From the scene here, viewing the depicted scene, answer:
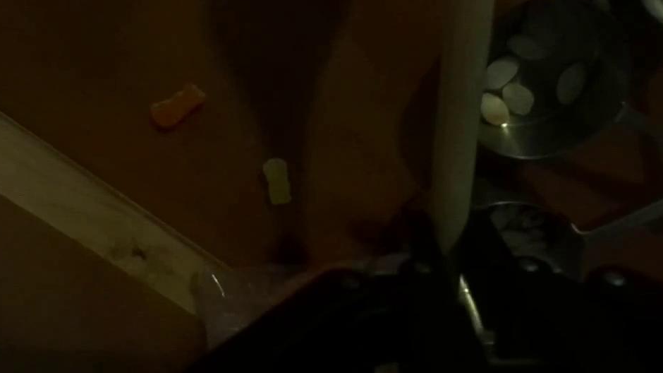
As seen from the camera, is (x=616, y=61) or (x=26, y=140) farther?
(x=26, y=140)

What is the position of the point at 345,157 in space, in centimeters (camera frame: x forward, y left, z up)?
(26.7, -0.8, 1.5)

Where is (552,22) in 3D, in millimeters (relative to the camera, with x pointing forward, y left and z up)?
(215, -94, 70)

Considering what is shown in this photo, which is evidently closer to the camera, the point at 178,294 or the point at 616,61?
the point at 616,61

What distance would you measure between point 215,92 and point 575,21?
0.165m

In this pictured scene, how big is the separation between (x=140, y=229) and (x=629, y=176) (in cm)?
25.9

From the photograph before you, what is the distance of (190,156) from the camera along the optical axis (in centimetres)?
27.2

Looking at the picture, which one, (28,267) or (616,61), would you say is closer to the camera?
(616,61)

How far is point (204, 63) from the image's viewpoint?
248 mm

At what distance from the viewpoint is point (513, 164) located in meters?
0.262

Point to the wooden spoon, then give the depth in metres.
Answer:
(468, 83), 0.125 metres

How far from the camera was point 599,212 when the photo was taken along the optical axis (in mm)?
272

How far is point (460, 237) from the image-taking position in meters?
0.150

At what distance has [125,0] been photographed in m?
0.236

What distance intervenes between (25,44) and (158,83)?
6.2 centimetres

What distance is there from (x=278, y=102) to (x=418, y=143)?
0.073 m

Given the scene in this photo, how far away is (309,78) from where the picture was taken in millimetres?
248

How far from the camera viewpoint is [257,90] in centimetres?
25.2
